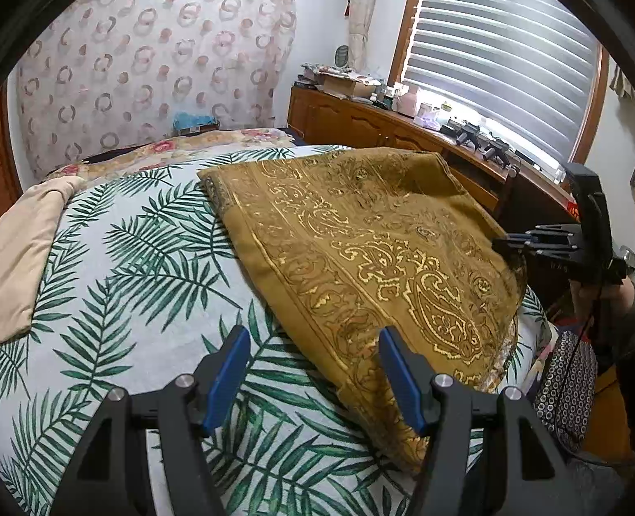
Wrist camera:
| lens-to-surface at x=329, y=480 distance (m) | 0.10 |
| depth difference (the surface at x=419, y=185 farther than the surface at x=365, y=407) (m) | 0.19 |
| 3D dist the surface at x=245, y=228 to the surface at x=129, y=345 (m) | 0.14 |
| camera range to the surface at x=435, y=264 (m) | 0.20 |
| closer one (the surface at x=129, y=345, the surface at x=269, y=242) | surface at x=129, y=345 |
| range to the surface at x=245, y=228 (m) | 0.21 |
